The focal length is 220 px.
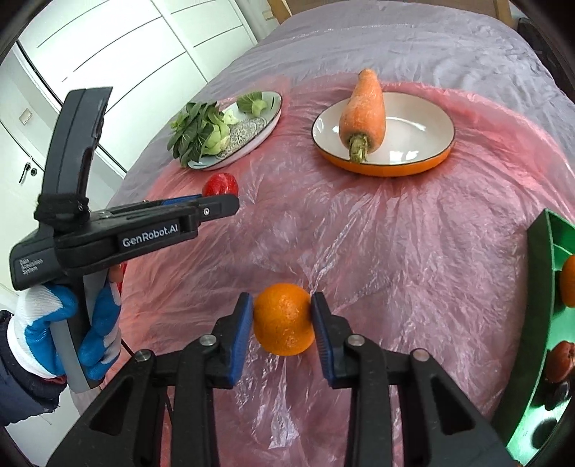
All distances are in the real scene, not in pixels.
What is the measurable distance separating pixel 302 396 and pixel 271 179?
212mm

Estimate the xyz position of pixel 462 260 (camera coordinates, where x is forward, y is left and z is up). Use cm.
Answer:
(11.7, -12.9, -1.4)

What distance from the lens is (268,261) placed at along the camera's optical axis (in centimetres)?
18.7

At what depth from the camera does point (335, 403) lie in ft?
0.366

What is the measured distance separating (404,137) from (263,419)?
0.968 feet

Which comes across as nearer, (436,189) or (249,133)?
(436,189)

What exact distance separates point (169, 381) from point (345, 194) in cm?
18.6

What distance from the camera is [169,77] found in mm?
787

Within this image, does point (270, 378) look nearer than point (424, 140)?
Yes

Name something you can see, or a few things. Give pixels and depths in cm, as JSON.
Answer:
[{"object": "orange", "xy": [283, 318], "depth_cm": 11.1}]

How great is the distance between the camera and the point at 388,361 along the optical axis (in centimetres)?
6.6

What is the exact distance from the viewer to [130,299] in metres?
0.242

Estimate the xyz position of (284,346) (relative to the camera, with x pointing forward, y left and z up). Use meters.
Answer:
(0.112, -0.002, -0.058)

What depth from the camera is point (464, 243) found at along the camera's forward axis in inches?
4.81

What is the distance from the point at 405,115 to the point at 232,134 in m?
0.287

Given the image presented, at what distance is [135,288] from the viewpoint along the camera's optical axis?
245 mm

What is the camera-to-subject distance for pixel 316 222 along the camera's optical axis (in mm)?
185

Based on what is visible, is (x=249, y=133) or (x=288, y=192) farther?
(x=249, y=133)
